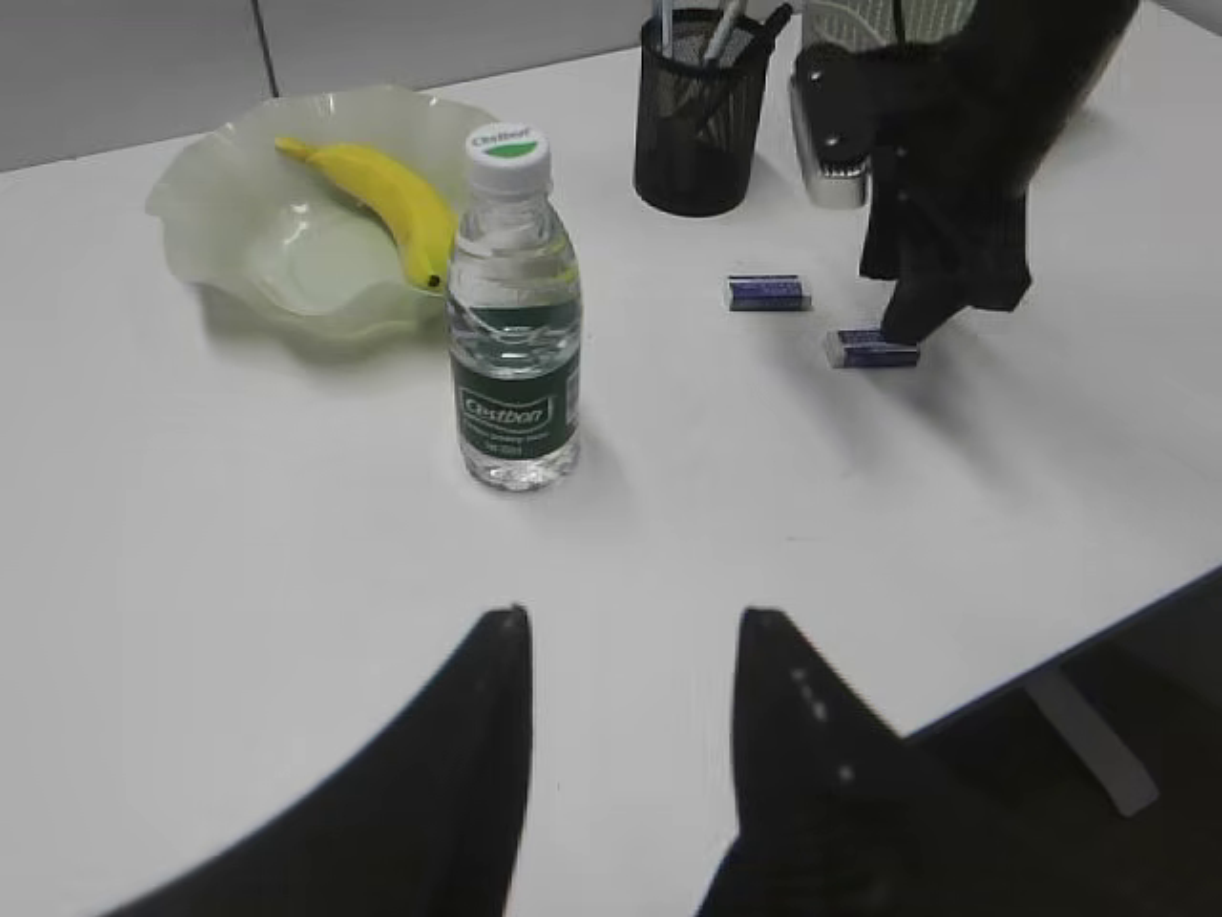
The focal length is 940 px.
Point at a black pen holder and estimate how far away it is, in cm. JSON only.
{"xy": [697, 115], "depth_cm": 56.3}
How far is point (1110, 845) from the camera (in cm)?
103.0
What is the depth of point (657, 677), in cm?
38.7
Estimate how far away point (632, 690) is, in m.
0.383
